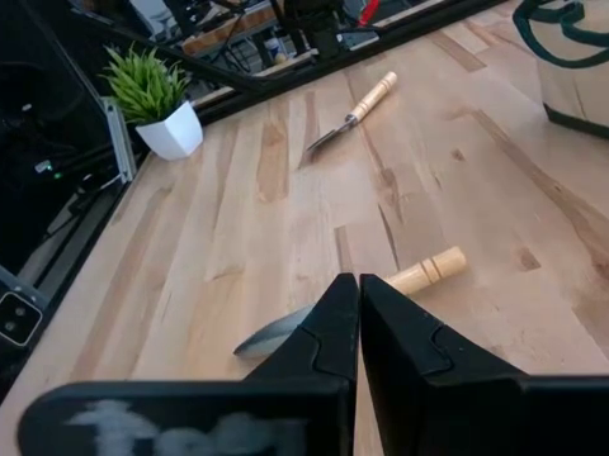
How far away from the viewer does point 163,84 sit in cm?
60.7

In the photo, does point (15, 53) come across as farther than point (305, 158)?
Yes

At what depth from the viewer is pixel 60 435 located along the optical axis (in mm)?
34

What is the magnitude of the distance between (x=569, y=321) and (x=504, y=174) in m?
0.149

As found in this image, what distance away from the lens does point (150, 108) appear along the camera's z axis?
601 millimetres

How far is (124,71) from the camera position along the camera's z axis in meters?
0.595

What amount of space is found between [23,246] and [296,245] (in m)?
3.123

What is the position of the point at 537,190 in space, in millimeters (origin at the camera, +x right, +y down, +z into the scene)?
(177, -28, 302)

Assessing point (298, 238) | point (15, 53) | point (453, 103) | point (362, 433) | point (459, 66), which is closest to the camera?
point (362, 433)

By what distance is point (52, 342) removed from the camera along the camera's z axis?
1.354ft

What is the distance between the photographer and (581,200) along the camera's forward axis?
27.7 centimetres

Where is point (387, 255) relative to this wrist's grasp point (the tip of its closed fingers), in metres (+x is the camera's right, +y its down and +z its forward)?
(0.049, 0.003, 0.208)

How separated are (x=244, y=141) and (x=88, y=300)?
300 millimetres

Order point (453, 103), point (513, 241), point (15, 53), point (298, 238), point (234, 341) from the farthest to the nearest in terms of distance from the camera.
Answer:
point (15, 53) > point (453, 103) > point (298, 238) > point (234, 341) > point (513, 241)

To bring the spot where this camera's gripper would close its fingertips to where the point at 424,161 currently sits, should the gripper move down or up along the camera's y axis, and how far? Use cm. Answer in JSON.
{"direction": "up", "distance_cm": 8.2}

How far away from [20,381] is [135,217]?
23.7 centimetres

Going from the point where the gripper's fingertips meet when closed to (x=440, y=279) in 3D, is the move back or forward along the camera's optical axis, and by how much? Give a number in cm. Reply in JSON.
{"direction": "forward", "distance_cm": 16.5}

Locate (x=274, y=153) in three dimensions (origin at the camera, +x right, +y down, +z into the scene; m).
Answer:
(-0.038, -0.096, 0.537)

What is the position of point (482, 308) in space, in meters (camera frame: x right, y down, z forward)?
(0.110, 0.050, 0.248)

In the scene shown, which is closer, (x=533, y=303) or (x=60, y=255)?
(x=533, y=303)

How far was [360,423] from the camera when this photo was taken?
22.6 centimetres

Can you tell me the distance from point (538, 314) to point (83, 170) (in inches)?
32.48

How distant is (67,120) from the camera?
290.9cm

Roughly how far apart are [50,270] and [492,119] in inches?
113.74

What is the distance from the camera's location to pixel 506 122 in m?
0.384

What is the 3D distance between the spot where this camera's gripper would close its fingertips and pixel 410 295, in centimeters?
18.0

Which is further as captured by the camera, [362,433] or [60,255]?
[60,255]
